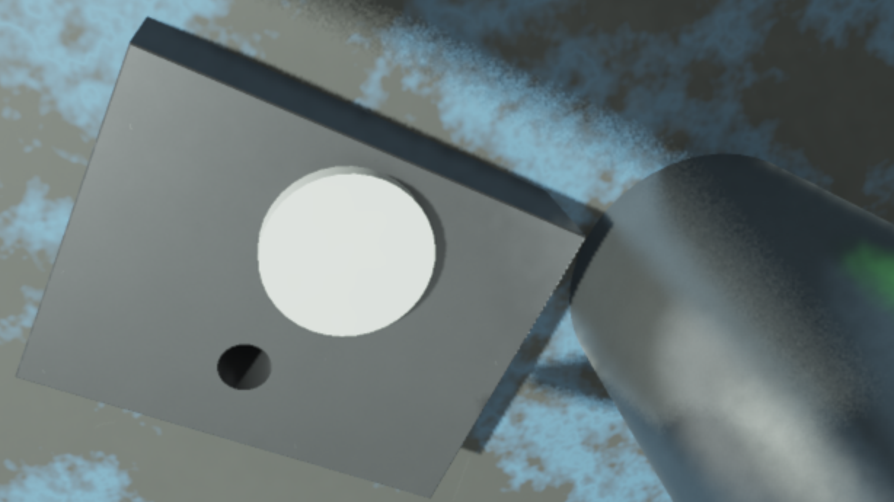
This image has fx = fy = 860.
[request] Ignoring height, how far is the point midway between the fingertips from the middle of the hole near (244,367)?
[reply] 4.4 cm.
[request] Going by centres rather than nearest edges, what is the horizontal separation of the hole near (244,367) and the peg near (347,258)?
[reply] 4.4 cm.
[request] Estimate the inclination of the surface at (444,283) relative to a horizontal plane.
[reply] 0 deg.
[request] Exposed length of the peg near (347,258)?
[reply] 0.6 cm.
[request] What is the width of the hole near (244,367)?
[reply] 1.5 cm.
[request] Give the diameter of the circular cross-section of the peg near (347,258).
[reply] 4.5 cm.
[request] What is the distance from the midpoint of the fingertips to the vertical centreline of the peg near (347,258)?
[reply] 2.5 cm.
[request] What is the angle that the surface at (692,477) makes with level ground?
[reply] 89 deg.
